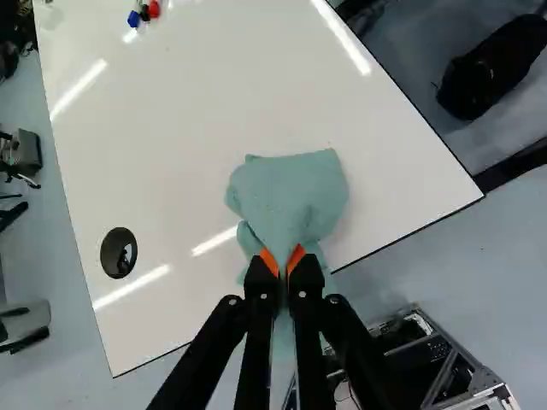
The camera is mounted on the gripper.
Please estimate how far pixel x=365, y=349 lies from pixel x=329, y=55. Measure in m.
~0.347 m
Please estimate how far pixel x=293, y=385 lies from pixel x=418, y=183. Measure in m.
~0.796 m
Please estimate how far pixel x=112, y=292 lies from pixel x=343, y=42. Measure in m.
~0.545 m
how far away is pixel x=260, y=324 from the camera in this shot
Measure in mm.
Estimated at 110 mm.
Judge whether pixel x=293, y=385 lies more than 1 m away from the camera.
no
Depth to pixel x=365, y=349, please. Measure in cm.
9.5 cm, roughly.
